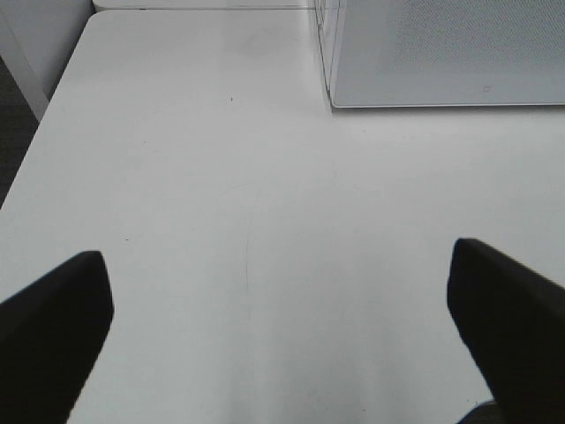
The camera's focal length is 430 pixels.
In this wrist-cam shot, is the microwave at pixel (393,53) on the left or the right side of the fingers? right
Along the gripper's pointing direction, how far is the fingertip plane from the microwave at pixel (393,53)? 38.8 centimeters
